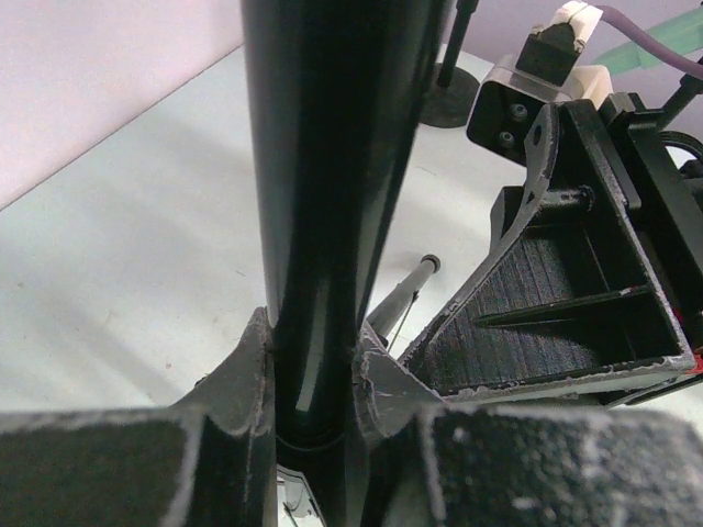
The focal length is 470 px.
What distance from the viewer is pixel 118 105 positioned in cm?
50.4

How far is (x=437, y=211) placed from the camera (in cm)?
50.3

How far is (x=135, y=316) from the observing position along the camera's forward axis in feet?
1.309

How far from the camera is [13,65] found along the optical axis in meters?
0.391

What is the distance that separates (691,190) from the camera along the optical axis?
0.167m

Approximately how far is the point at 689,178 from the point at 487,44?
60.0 cm

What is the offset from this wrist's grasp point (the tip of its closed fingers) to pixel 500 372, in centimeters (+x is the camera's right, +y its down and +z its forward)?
(5.1, 1.3, -1.3)

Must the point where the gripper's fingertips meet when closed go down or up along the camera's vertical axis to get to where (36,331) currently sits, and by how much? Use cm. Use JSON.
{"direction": "down", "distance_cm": 3.9}

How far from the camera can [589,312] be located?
0.476 ft

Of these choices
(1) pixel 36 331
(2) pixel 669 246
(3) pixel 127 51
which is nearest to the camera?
(2) pixel 669 246

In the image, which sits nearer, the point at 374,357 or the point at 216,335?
the point at 374,357

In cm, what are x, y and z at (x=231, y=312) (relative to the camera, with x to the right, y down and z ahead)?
(-10.7, 4.3, 41.2)

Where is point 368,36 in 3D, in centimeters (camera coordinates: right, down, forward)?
(0.2, -2.1, 4.5)

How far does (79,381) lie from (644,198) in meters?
0.391

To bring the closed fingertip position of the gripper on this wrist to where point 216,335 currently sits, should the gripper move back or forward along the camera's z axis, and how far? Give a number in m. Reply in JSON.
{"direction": "forward", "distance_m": 0.249}

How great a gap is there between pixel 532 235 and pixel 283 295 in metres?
0.108

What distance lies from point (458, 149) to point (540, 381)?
1.510ft

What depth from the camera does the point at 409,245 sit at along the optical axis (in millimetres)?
473

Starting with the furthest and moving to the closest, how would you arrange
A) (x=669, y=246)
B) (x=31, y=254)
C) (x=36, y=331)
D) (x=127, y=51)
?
(x=127, y=51), (x=31, y=254), (x=36, y=331), (x=669, y=246)

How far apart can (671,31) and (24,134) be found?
0.579 metres

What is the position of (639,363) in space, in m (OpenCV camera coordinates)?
(0.078, 0.027, 0.131)

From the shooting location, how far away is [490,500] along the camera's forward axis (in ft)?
0.101

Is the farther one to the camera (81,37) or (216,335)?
(81,37)

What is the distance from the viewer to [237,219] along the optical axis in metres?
0.469

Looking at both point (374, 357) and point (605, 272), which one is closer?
point (374, 357)

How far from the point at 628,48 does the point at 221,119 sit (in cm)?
41.5

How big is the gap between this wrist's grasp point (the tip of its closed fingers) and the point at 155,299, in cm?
30.9
